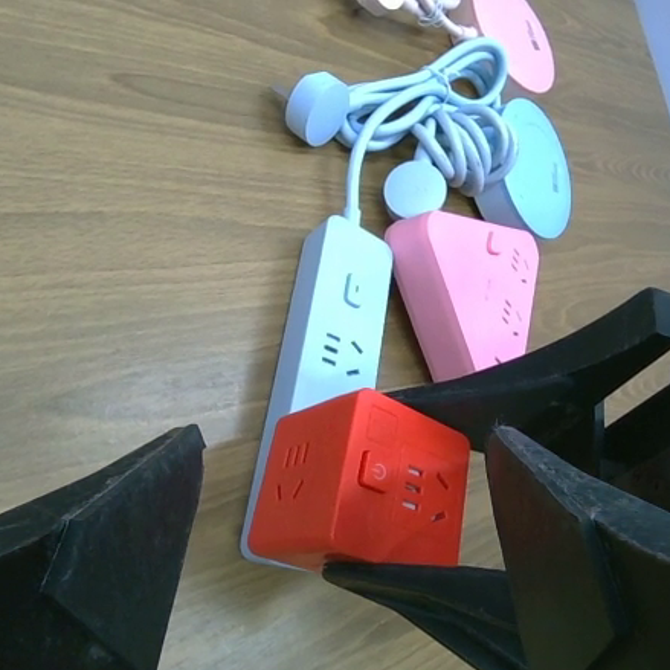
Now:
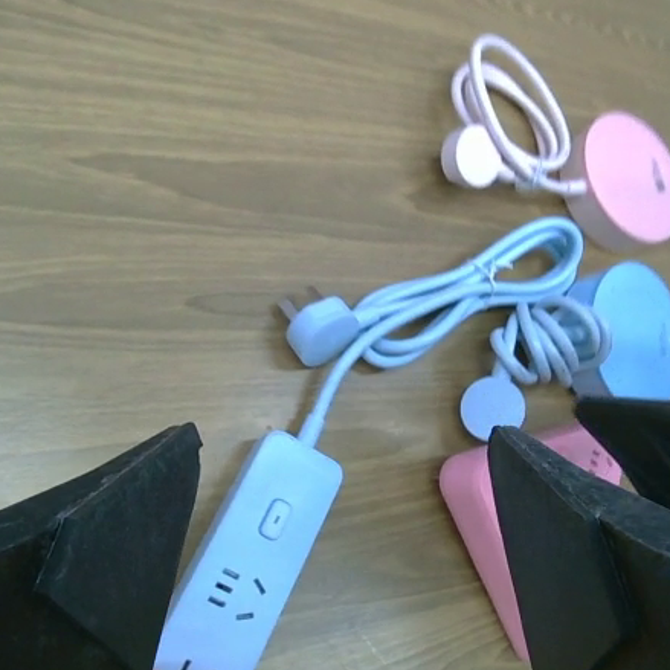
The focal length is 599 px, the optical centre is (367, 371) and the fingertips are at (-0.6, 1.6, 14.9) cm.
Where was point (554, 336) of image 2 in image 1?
[477, 142]
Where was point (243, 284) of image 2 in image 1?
[168, 70]
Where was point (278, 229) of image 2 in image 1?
[198, 23]
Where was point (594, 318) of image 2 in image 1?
[508, 133]
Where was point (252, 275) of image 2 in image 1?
[177, 63]
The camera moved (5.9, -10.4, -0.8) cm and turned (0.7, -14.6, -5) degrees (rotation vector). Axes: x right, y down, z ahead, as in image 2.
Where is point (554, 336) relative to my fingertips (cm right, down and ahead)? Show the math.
Match in image 1: (477, 142)
Lens distortion: small
Without the rotation = (477, 142) rotated by (-0.7, 14.6, 5) degrees = (667, 149)
Shift in y = 149 - 336 = -187 px
Pixels from centre = 149 - 371 = -222 px
Depth = (focal length * move down - pixels from centre * move ahead) / shift = (599 * (-10.4) - (-222) * (-0.8)) / (-187) = (-6229.6 - 177.6) / (-187) = -6407.2 / (-187) = 34.3 cm
Right of the camera = (x - centre x) * depth / focal length = (554 - 367) * 34.3 / 599 = 10.7 cm
Down from the camera = (y - centre y) * depth / focal length = (336 - 371) * 34.3 / 599 = -2.0 cm
From the fingertips = (right, down, depth) - fingertips = (10.7, -2.0, 34.3) - (-0.6, 1.6, 14.9) = (11.3, -3.6, 19.4) cm
If I closed now, would that point be between the fingertips? no
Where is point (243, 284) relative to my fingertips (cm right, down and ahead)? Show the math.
Match in image 1: (168, 70)
Lens distortion: small
Without the rotation = (168, 70) rotated by (-0.7, 14.6, 5) degrees = (353, 83)
Shift in y = 83 - 284 = -201 px
Pixels from centre = 83 - 371 = -288 px
Depth = (focal length * move down - pixels from centre * move ahead) / shift = (599 * (-10.4) - (-288) * (-0.8)) / (-201) = (-6229.6 - 230.4) / (-201) = -6460 / (-201) = 32.1 cm
Right of the camera = (x - centre x) * depth / focal length = (243 - 367) * 32.1 / 599 = -6.6 cm
Down from the camera = (y - centre y) * depth / focal length = (284 - 371) * 32.1 / 599 = -4.7 cm
From the fingertips = (right, down, depth) - fingertips = (-6.6, -4.7, 32.1) - (-0.6, 1.6, 14.9) = (-6.0, -6.3, 17.2) cm
If I closed now, would that point be between the fingertips? no
